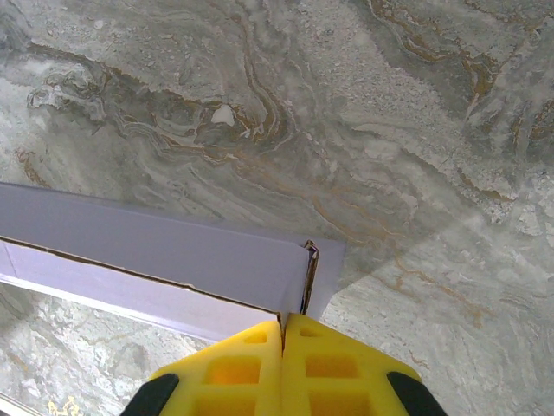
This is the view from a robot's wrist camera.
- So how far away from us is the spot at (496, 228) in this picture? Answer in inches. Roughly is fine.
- About 9 in from the camera.
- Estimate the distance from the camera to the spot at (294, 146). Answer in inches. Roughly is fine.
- Close to 11 in.
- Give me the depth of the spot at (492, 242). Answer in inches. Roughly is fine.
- It's roughly 9 in from the lens.
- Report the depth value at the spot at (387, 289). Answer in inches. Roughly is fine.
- It's roughly 9 in from the lens.
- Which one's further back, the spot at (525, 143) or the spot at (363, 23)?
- The spot at (363, 23) lies farther out.
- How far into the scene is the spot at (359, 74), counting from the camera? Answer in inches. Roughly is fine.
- Around 10 in.
